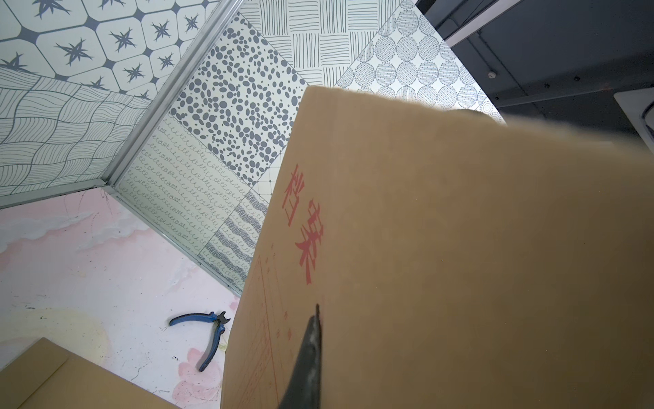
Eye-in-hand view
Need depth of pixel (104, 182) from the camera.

0.687 m.

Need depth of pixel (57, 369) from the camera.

0.347 m.

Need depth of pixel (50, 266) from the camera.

0.432 m.

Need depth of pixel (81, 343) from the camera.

0.388 m.

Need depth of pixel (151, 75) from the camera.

0.581 m.

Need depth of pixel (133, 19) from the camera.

0.447 m.

